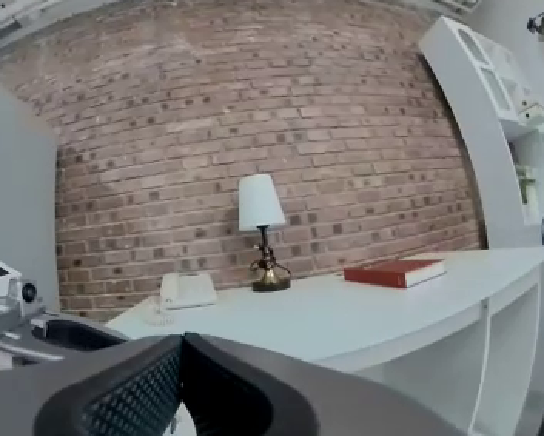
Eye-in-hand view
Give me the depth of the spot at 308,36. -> approximately 46.7 in
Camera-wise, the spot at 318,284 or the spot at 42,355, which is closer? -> the spot at 42,355
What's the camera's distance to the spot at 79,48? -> approximately 33.9 in
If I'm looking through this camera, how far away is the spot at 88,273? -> approximately 28.8 in
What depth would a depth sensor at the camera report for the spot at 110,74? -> approximately 34.7 in
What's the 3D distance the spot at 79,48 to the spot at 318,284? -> approximately 67.8 in
